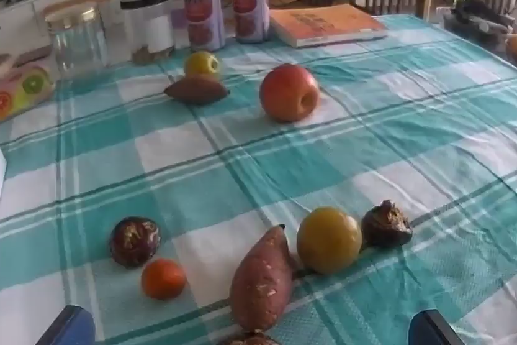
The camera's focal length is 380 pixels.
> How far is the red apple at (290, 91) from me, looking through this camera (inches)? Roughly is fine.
About 16 in.
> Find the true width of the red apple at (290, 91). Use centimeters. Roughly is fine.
About 7 cm.
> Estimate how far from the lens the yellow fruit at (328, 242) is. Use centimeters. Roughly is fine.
About 26 cm.
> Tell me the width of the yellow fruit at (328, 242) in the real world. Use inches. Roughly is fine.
About 2 in.
